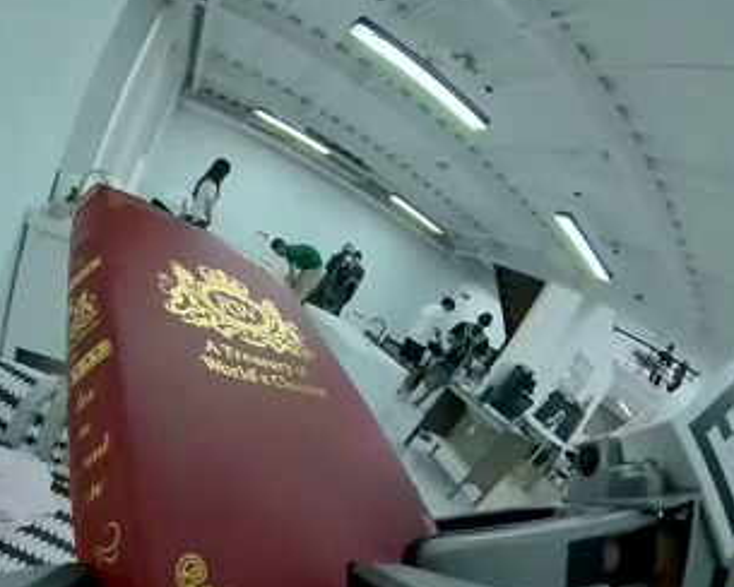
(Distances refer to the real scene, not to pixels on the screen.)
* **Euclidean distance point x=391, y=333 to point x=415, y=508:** 632 cm.
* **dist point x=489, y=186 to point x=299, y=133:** 257 cm.
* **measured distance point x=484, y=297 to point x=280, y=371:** 707 cm.
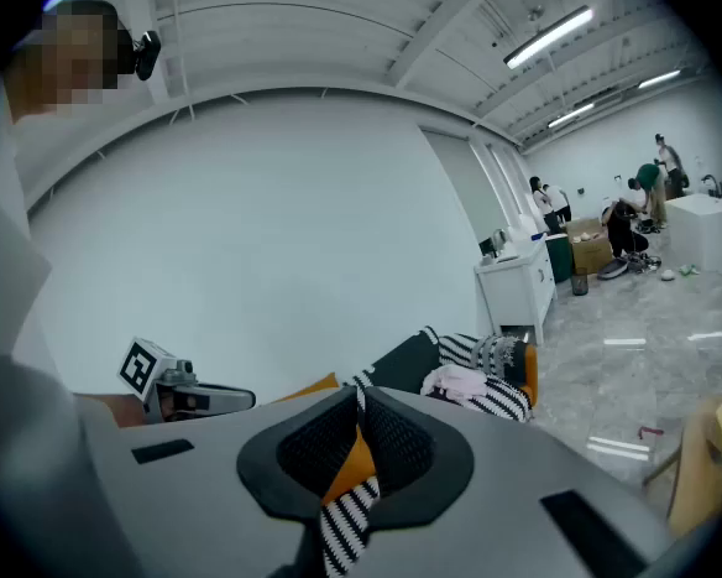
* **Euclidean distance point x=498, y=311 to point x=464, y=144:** 261 cm.
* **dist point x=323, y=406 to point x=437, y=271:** 143 cm.
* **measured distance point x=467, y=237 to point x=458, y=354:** 114 cm.
